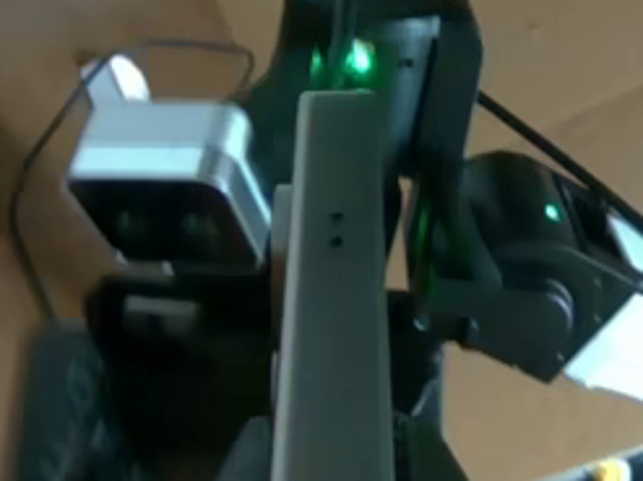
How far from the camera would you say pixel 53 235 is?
1.960ft

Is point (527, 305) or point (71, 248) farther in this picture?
point (71, 248)

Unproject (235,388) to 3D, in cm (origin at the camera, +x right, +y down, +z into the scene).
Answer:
(-2.4, 4.1, 24.6)

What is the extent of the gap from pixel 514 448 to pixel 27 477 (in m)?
0.80

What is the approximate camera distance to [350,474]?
0.07m

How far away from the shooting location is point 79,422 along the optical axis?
244 mm

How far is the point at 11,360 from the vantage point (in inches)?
20.14

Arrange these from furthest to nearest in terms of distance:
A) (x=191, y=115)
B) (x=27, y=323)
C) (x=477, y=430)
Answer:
(x=477, y=430)
(x=27, y=323)
(x=191, y=115)

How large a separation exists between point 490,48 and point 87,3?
0.46 m

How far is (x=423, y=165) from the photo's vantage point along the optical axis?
0.936 feet

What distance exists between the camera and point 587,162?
95.7 centimetres

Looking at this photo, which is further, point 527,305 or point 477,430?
point 477,430

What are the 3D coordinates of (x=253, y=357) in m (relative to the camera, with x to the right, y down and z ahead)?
(-0.018, 0.032, 0.239)

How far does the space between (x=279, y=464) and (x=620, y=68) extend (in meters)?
0.95

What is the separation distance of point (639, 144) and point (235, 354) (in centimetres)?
80.9

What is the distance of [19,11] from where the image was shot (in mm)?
667

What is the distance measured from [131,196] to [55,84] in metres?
0.51

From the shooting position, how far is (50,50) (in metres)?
0.69

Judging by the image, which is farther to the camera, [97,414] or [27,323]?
[27,323]

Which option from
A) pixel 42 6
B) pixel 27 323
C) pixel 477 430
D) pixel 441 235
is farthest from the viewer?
pixel 477 430

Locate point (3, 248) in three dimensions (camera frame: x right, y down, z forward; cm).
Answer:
(-19.8, 0.4, 54.3)

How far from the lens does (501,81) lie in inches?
38.25
